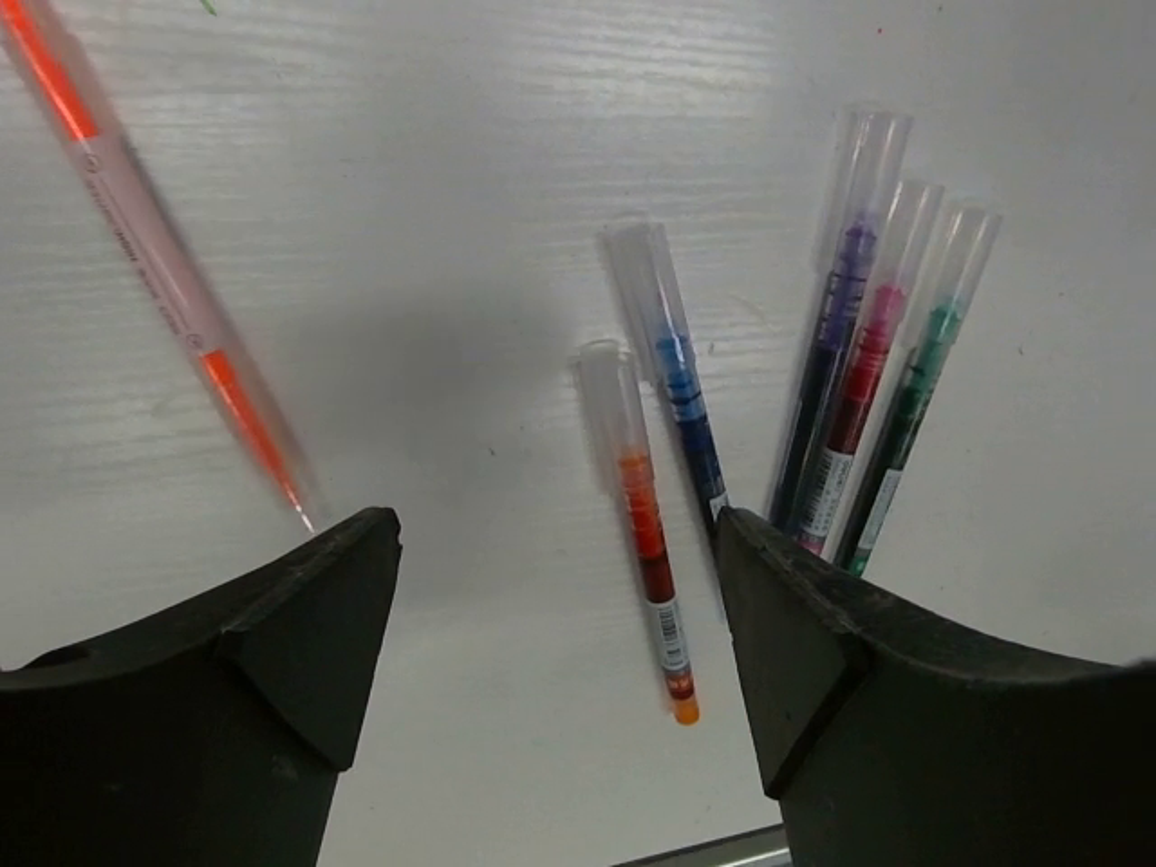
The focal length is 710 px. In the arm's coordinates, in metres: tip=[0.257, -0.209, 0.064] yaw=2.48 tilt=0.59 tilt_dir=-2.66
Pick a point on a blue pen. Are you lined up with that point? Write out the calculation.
Blue pen: at (636, 248)
Where the gripper would land: (510, 436)
Offset right in the image ≈ 0.035 m
Offset up in the image ≈ 0.050 m
Image right, in the arm's axes = (cos(yaw), sin(yaw)) = (cos(2.48), sin(2.48)) = (-0.789, 0.614)
Image up, in the arm's axes = (-sin(yaw), cos(yaw)) = (-0.614, -0.789)
Move = offset right · image right + offset up · image up = 0.035 · (-0.789, 0.614) + 0.050 · (-0.614, -0.789) = (-0.058, -0.018) m
Goal = tip + move = (0.257, -0.209) + (-0.058, -0.018) = (0.199, -0.227) m
Length of the move = √((-0.058)² + (-0.018)²) = 0.061 m
Lined up (within 0.02 m)? 0.061 ≥ 0.02, so no
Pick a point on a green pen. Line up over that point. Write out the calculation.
Green pen: at (961, 248)
Where the gripper would land: (510, 436)
Offset right in the image ≈ 0.140 m
Offset up in the image ≈ 0.048 m
Image right, in the arm's axes = (cos(yaw), sin(yaw)) = (cos(2.48), sin(2.48)) = (-0.789, 0.614)
Image up, in the arm's axes = (-sin(yaw), cos(yaw)) = (-0.614, -0.789)
Move = offset right · image right + offset up · image up = 0.140 · (-0.789, 0.614) + 0.048 · (-0.614, -0.789) = (-0.140, 0.048) m
Goal = tip + move = (0.257, -0.209) + (-0.140, 0.048) = (0.117, -0.161) m
Length of the move = √((-0.140)² + 0.048²) = 0.148 m
Lined up already (within 0.02 m)? 0.148 ≥ 0.02, so no
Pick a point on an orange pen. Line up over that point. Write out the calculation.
Orange pen: at (46, 53)
Where the gripper would land: (510, 436)
Offset right in the image ≈ -0.090 m
Offset up in the image ≈ 0.092 m
Image right, in the arm's axes = (cos(yaw), sin(yaw)) = (cos(2.48), sin(2.48)) = (-0.789, 0.614)
Image up, in the arm's axes = (-sin(yaw), cos(yaw)) = (-0.614, -0.789)
Move = offset right · image right + offset up · image up = -0.090 · (-0.789, 0.614) + 0.092 · (-0.614, -0.789) = (0.015, -0.128) m
Goal = tip + move = (0.257, -0.209) + (0.015, -0.128) = (0.272, -0.337) m
Length of the move = √(0.015² + (-0.128)²) = 0.129 m
Lined up already (within 0.02 m)? 0.129 ≥ 0.02, so no
